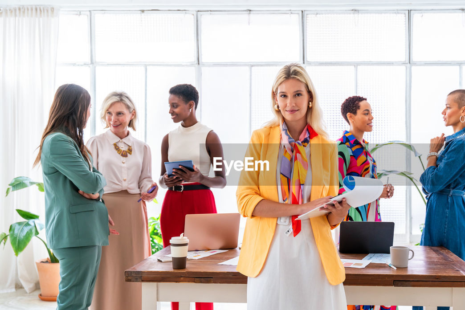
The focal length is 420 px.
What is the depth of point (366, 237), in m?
2.227
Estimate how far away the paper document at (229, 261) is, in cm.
203.1
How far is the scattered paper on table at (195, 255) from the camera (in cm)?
220.9
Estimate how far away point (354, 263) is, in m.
2.018
